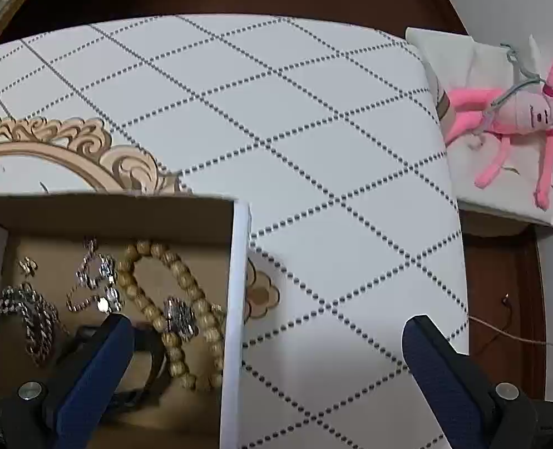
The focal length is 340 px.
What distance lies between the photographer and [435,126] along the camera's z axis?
0.247 metres

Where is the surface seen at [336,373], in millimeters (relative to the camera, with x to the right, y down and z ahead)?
(36, 88, 187)

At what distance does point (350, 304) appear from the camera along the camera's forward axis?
0.200m

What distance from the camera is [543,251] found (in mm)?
598

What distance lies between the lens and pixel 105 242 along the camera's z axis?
0.196 meters

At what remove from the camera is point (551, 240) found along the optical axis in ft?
1.877

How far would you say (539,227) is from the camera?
61.8cm

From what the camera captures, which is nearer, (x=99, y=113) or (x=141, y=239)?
(x=141, y=239)

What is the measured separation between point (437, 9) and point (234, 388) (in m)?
1.335

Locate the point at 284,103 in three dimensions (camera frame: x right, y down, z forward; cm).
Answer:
(0.6, -8.9, 24.2)

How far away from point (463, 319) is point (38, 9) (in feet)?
4.922

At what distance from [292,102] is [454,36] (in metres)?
0.632

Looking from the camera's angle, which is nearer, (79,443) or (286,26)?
(79,443)

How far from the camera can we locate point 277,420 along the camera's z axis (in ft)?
0.578

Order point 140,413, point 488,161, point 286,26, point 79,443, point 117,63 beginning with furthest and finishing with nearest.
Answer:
1. point 488,161
2. point 286,26
3. point 117,63
4. point 140,413
5. point 79,443

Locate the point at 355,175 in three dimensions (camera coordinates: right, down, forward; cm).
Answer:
(5.3, -3.3, 22.7)

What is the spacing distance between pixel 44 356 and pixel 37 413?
154mm

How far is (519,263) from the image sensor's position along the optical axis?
670 millimetres

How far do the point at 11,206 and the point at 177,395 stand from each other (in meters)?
0.142

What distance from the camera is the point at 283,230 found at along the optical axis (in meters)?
0.212

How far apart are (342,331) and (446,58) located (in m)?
0.664

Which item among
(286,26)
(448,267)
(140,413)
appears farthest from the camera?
(286,26)
